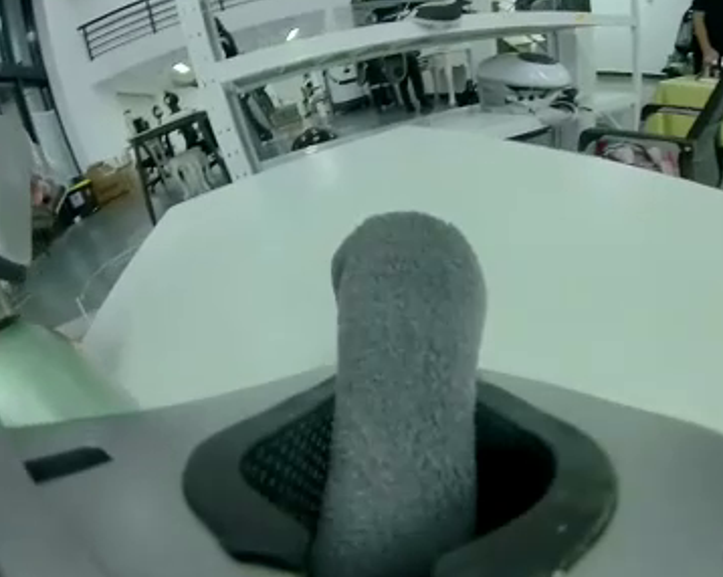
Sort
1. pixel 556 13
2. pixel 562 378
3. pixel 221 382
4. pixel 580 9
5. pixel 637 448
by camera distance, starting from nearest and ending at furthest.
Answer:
1. pixel 637 448
2. pixel 562 378
3. pixel 221 382
4. pixel 556 13
5. pixel 580 9

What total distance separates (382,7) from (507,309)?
112.8 centimetres

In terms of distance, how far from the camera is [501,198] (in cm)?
28.2

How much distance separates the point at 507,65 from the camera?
3.192 feet

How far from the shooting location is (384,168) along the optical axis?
45.6cm

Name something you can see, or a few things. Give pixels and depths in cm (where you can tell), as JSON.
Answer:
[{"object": "grey fleecy cloth", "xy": [402, 364], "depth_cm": 6.9}, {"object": "drink container", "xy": [25, 384]}]

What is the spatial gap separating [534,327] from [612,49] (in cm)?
595.7

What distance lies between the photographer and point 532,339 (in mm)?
155

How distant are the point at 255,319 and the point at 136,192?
5.561 metres

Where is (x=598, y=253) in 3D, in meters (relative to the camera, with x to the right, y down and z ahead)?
(0.169, -0.018, 0.181)

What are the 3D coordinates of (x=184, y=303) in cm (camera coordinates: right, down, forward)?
(-17.1, 2.0, 28.6)

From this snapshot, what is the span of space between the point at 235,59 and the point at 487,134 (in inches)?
34.01

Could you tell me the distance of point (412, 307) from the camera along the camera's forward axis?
74mm

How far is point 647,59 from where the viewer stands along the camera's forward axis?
2.568 metres

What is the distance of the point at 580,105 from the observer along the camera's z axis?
0.912m

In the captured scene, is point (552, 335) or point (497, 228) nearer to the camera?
point (552, 335)

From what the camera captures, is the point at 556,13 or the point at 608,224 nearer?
the point at 608,224

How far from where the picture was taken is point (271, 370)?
194 millimetres
